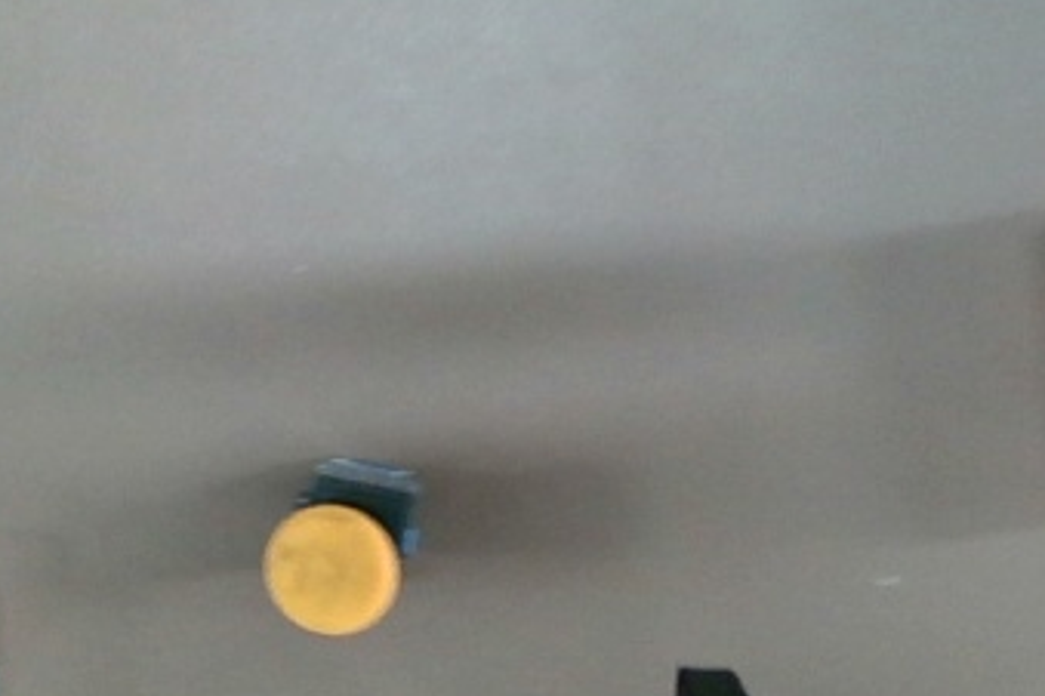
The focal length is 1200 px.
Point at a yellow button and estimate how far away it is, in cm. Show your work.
Pixel: (328, 562)
Opposite edges: (266, 569), (399, 569)
Apparent size = 399 - 266 = 133 px
Physical size: about 4.0 cm
Depth = focal length * physical size / apparent size = 1200 * 4.0 / 133 = 36.1 cm
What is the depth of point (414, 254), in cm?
41.7
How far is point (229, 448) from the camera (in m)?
0.427
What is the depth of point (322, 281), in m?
0.420
